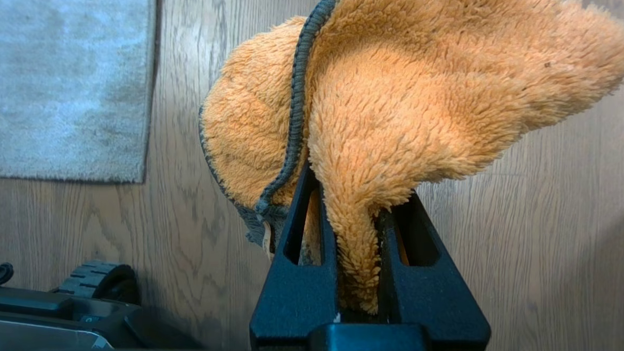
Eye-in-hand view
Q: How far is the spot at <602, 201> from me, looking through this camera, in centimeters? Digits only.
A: 55.4
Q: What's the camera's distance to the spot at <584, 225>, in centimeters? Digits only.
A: 55.8
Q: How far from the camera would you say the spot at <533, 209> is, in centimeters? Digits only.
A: 56.7
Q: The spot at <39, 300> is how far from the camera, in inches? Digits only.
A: 15.0
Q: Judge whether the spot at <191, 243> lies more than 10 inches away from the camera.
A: yes
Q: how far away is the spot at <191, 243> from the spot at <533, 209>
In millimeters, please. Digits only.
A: 584
